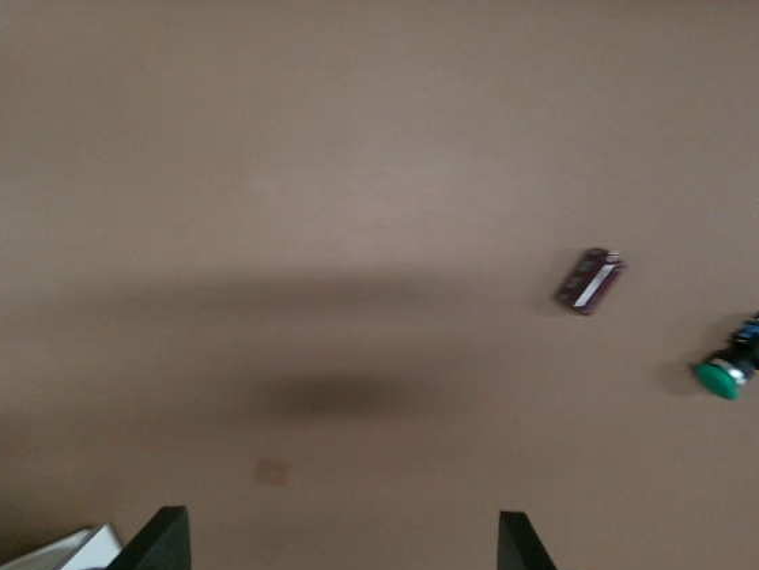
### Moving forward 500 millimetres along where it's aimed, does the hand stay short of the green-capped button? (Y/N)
N

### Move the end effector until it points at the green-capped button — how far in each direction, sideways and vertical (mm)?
right: 309 millimetres / up: 1 millimetre

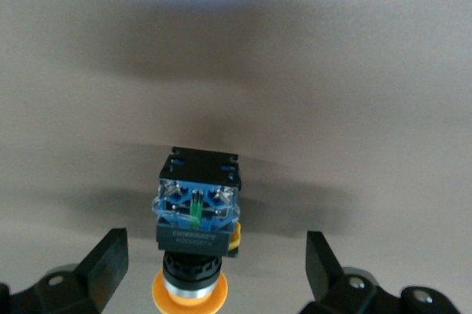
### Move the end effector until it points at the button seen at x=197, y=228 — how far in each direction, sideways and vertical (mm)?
left: 8 millimetres / up: 19 millimetres

